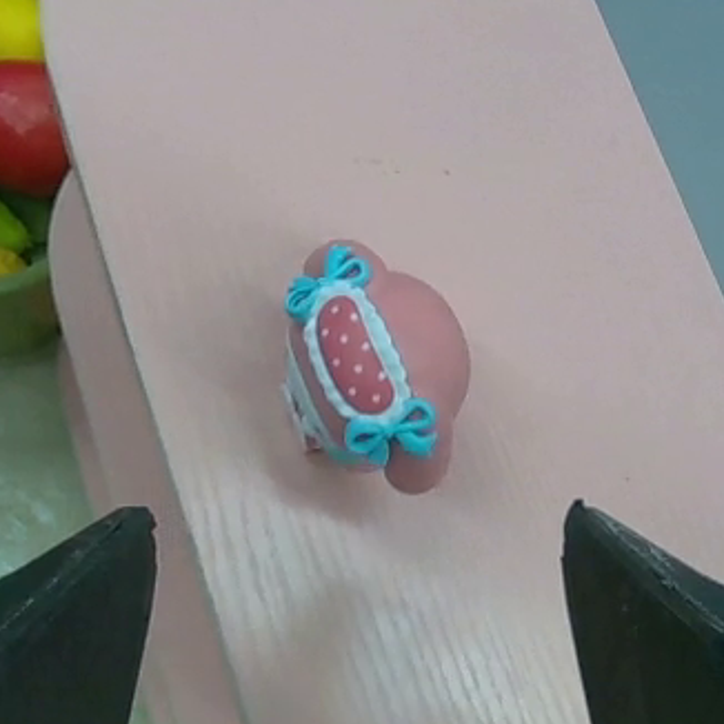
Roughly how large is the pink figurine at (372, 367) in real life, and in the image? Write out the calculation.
Actual size ≈ 4.4 cm
Opposite edges: (333, 458), (413, 275)
Apparent size = sqrt((413 - 333)^2 + (458 - 275)^2) = 200 px
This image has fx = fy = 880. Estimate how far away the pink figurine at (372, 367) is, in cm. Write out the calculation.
Distance from the camera = focal length * actual size / apparent size = 880 * 4.4 / 200 = 19.4 cm
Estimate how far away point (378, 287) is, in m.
0.185
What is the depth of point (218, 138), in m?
0.240
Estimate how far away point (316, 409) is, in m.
0.188
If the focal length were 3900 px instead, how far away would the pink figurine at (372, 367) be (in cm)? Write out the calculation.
Distance from the camera = focal length * actual size / apparent size = 3900 * 4.4 / 200 = 85.8 cm
